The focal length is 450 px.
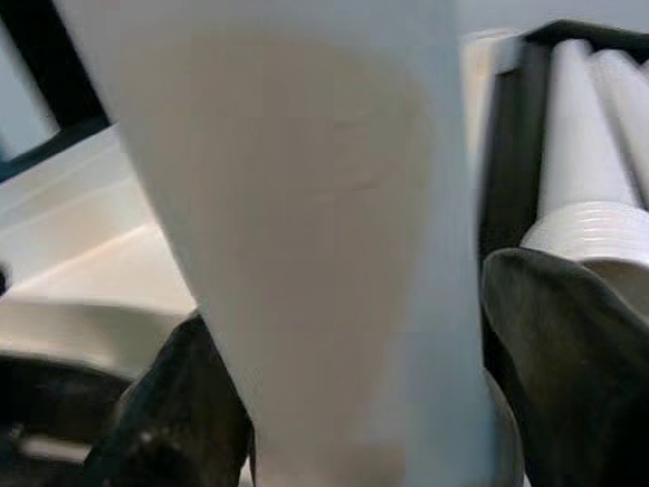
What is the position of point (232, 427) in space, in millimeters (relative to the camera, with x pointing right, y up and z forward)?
(-13, -26, 64)

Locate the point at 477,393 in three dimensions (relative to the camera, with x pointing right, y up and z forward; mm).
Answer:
(24, -23, 70)

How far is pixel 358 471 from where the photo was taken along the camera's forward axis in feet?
0.220

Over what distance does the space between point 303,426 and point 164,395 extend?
19 millimetres

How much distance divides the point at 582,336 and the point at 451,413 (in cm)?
2.2

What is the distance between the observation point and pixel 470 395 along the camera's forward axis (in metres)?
0.069

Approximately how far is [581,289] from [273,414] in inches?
2.02

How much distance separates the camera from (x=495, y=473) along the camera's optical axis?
0.242 ft

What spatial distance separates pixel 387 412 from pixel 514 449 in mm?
28

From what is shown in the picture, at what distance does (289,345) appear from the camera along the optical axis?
5.9cm

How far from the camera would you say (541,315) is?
7.2 centimetres

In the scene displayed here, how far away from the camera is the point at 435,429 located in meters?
0.066

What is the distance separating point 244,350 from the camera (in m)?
0.062

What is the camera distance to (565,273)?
2.99 inches

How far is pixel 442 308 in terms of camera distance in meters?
0.060

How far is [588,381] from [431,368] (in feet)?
0.070

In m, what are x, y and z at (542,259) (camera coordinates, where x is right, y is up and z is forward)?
(0.039, -0.003, 0.082)

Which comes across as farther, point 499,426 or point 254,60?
point 499,426

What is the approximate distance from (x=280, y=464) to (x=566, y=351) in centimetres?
4.6
